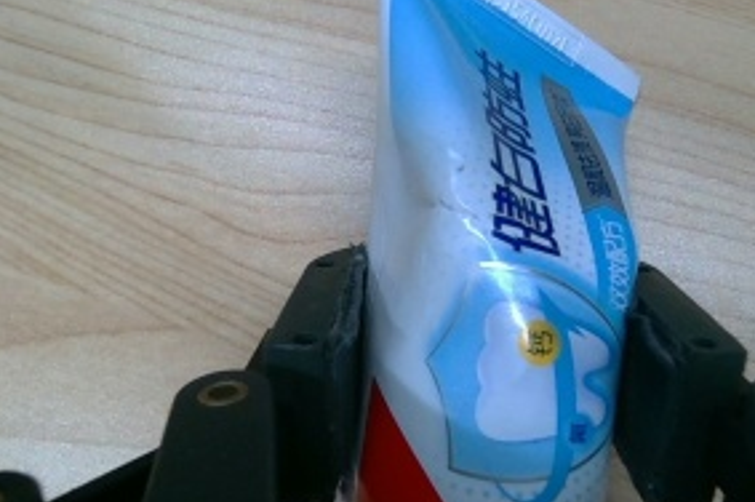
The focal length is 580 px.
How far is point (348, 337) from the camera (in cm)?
7.4
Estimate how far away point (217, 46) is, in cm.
12.2
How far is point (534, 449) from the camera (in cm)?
6.2
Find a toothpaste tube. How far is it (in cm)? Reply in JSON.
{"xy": [502, 233], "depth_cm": 6.8}
